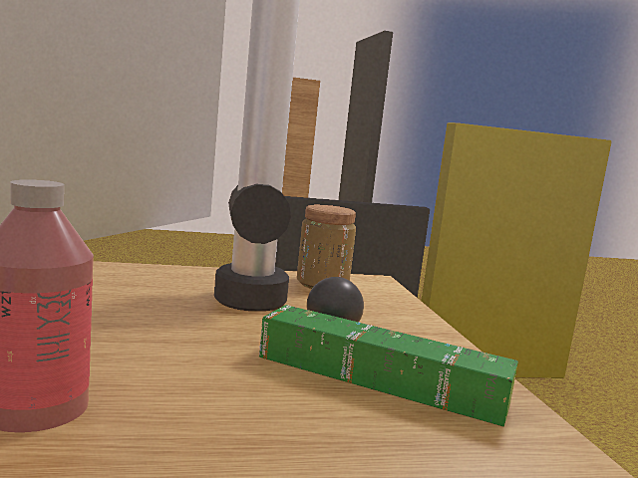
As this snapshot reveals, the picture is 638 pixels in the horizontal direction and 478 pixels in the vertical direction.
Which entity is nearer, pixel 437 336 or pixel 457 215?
pixel 437 336

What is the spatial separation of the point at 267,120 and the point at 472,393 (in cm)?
33.2

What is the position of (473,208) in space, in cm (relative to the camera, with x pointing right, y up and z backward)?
(62.8, 12.4, -240.8)

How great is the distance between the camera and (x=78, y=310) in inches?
14.36

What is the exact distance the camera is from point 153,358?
48.2 centimetres

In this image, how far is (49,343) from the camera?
35.3 cm

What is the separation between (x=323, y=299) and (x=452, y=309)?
2.02 meters

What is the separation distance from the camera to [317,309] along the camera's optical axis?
561 mm

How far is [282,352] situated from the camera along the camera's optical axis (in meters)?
0.50

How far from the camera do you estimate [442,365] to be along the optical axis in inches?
17.45

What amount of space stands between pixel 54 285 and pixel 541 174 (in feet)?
7.79

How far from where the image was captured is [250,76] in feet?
1.97

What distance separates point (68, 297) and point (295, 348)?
198mm

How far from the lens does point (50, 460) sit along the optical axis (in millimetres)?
333

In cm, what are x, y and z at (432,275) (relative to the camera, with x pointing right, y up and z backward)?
(47.0, -15.1, -245.0)

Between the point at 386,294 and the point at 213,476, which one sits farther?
the point at 386,294

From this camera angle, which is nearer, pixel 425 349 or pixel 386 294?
pixel 425 349
